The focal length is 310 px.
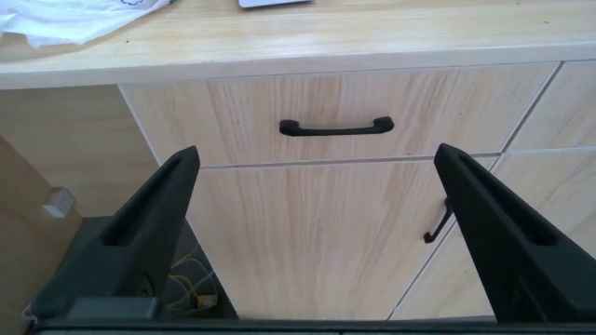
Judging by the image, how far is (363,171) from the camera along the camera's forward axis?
452 mm

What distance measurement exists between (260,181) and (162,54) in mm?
223

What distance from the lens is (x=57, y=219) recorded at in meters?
1.180

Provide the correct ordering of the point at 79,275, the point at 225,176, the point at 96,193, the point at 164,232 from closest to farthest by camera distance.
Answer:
the point at 79,275, the point at 164,232, the point at 225,176, the point at 96,193

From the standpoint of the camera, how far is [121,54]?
0.310m

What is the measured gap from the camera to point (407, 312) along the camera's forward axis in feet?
2.985

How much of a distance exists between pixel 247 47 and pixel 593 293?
12.64 inches

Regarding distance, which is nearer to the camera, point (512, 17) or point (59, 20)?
point (59, 20)

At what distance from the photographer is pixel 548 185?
18.82 inches

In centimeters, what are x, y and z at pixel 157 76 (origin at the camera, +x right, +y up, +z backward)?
(-14.2, 9.1, -30.8)

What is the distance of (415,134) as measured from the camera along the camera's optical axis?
16.27 inches

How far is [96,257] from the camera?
7.2cm

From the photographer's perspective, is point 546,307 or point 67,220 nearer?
point 546,307

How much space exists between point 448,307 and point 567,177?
585mm

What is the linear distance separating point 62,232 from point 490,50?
4.937 ft

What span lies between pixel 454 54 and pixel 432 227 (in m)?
0.333

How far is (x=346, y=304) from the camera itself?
84.4cm

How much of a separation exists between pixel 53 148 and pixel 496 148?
117.7 centimetres

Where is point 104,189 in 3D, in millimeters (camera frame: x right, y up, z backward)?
(-713, -89, -1117)

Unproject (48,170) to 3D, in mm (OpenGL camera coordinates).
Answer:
(-849, -18, -1027)

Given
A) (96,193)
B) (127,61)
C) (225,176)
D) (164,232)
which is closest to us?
(164,232)

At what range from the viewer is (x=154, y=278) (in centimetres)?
8.3

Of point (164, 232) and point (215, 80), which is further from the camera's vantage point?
point (215, 80)
